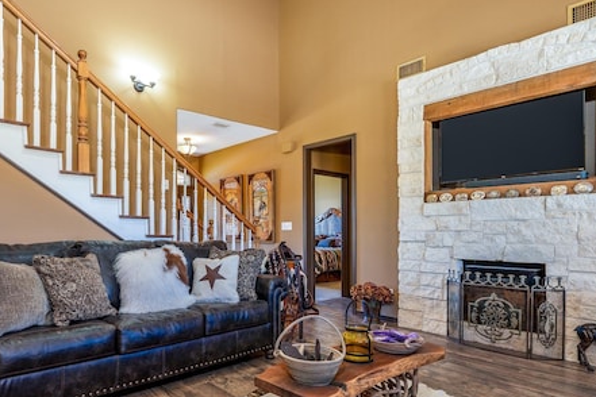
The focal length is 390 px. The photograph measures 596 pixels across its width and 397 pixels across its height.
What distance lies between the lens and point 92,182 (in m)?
3.38

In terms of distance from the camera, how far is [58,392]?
6.44 ft

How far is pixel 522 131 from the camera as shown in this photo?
385 cm

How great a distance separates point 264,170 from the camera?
6.54 metres

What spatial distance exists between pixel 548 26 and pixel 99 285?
4404mm

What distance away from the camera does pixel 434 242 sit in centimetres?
428

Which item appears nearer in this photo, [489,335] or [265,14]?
[489,335]

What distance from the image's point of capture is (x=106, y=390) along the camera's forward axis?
216 cm

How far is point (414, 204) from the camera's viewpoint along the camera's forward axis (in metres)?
4.46

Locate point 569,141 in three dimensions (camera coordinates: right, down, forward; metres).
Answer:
(2.24, -0.47, 3.62)

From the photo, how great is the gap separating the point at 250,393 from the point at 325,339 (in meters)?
1.38

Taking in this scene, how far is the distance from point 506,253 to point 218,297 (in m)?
2.68

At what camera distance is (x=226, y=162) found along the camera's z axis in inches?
294

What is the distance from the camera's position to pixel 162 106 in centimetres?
492

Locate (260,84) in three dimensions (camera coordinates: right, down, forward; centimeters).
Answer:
(-63, -177, 614)

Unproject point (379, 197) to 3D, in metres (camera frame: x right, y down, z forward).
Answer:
(0.97, 0.01, 5.00)

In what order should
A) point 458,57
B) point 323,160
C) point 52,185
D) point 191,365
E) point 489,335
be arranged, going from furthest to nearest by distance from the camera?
point 323,160
point 458,57
point 489,335
point 52,185
point 191,365

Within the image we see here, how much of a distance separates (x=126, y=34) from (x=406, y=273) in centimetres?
435

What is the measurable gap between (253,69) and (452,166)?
334cm

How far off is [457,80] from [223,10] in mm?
3440

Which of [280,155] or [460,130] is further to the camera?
[280,155]

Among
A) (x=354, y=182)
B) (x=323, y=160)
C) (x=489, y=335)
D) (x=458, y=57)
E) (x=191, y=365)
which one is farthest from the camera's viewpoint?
(x=323, y=160)

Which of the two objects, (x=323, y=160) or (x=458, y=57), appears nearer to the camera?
(x=458, y=57)
